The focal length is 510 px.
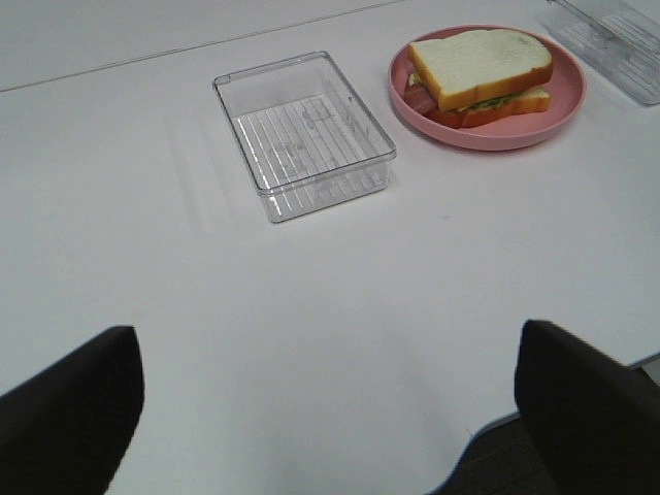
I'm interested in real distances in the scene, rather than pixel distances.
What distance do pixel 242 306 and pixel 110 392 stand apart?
0.316 metres

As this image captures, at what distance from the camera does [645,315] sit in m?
0.396

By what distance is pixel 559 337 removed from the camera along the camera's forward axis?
10.6cm

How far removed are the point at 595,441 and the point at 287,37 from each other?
2.212 feet

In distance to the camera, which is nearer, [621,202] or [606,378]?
[606,378]

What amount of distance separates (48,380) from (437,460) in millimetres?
300

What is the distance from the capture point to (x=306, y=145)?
545mm

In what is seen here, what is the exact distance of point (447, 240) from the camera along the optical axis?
0.453 metres

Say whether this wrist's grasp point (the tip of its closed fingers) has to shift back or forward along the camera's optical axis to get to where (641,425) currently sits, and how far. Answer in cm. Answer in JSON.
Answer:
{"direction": "back", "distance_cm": 4.3}

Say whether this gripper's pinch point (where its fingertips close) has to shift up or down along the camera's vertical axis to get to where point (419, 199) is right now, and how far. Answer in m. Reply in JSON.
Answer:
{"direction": "up", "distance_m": 0.056}

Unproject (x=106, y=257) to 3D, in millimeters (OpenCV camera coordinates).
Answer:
(-198, 29, 457)

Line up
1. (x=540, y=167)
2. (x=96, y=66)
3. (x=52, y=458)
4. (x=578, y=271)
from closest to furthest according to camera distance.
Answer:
(x=52, y=458) → (x=578, y=271) → (x=540, y=167) → (x=96, y=66)

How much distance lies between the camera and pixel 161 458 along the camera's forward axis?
343 mm

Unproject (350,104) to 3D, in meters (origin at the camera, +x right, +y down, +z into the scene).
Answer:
(0.023, -0.127, 0.537)

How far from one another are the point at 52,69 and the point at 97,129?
0.158m

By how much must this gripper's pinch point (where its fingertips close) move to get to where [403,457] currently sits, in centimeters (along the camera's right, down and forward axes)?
(5.0, 12.1, 21.5)

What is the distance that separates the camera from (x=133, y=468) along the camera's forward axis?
13.36 inches

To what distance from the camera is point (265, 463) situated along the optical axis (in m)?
0.338

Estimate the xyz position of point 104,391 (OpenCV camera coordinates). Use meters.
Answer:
(-0.044, 0.033, 0.101)

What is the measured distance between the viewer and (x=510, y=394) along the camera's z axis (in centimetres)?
36.0

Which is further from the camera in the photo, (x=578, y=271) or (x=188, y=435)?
(x=578, y=271)

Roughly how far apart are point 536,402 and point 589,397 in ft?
0.067

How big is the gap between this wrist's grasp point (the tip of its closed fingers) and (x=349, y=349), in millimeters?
276

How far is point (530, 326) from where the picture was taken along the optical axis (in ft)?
0.375

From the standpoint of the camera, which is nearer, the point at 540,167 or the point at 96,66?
the point at 540,167

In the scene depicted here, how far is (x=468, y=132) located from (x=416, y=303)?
19.5cm

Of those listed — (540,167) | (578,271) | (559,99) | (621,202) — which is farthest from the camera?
(559,99)
